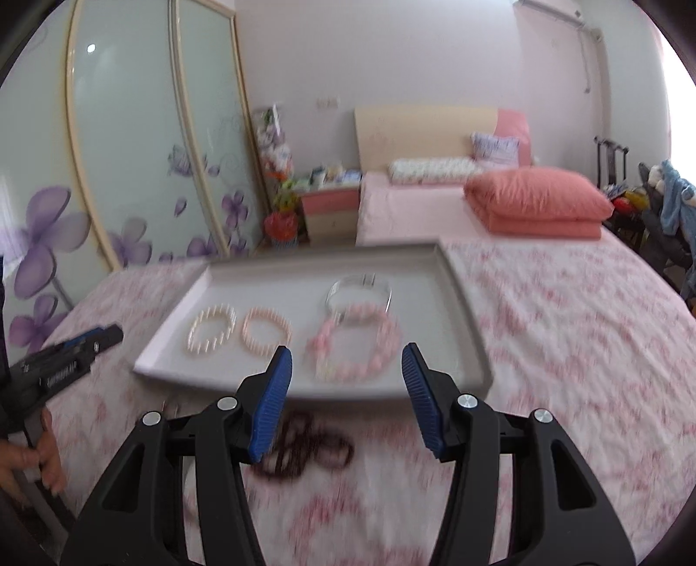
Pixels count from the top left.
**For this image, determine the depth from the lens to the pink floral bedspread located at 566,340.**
Approximately 18.8 cm.

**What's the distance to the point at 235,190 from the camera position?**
Approximately 176.7 cm.

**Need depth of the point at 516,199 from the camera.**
Approximately 88.9 cm.

